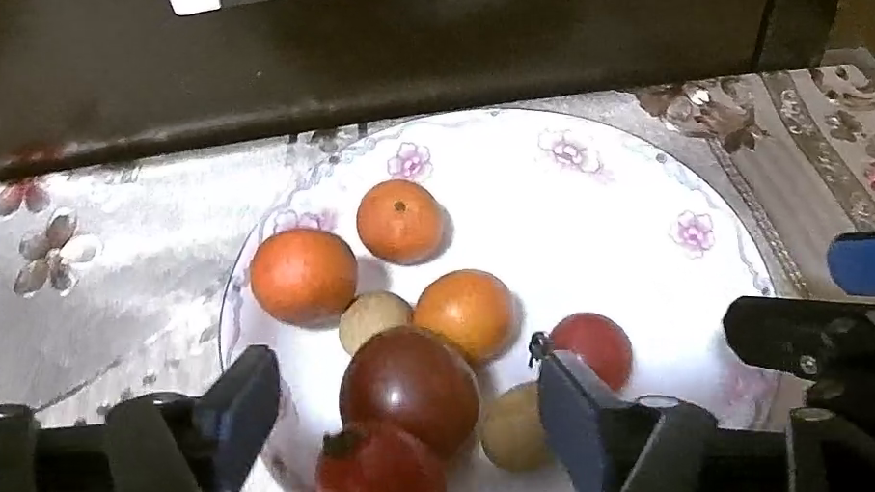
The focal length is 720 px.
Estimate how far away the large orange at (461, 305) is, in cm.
23.0
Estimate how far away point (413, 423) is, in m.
0.186
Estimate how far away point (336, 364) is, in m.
0.233
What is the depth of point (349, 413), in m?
0.192
